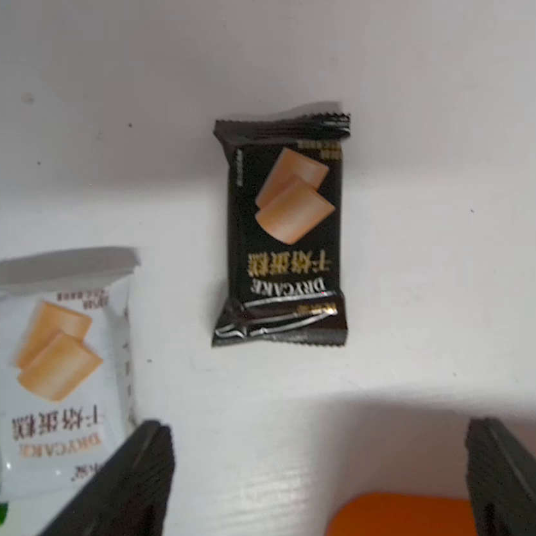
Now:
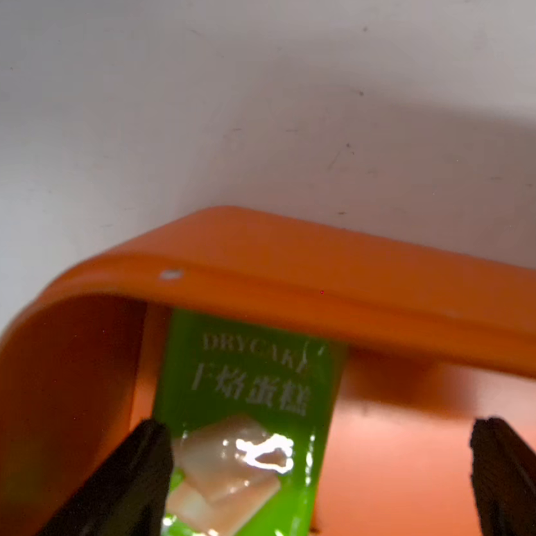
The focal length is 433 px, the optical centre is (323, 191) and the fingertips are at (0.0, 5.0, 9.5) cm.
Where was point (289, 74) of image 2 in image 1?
[410, 403]
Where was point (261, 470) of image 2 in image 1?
out of view
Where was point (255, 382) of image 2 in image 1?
out of view
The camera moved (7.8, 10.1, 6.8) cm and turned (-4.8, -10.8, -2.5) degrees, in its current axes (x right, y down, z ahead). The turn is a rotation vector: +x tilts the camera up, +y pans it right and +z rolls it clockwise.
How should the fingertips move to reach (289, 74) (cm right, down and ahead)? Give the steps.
In image 1: (410, 403)
Lens distortion: small, but non-square pixels can throw off triangulation
Estimated depth ≈ 11.3 cm
Right of the camera ≈ -0.9 cm
Down from the camera ≈ -2.9 cm
From the fingertips = (right, down, depth) - fingertips = (-0.9, -2.9, 11.3) - (0.0, 5.0, 9.5) = (-0.9, -7.9, 1.8) cm
Between the fingers? no
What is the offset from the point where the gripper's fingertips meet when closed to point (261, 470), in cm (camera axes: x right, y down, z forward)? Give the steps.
In image 1: out of view, so can't triangulate
Estimated depth ≈ 10.1 cm
Right of the camera ≈ -1.4 cm
Down from the camera ≈ 6.1 cm
From the fingertips = (right, down, depth) - fingertips = (-1.4, 6.1, 10.1) - (0.0, 5.0, 9.5) = (-1.4, 1.1, 0.6) cm
Between the fingers? maybe
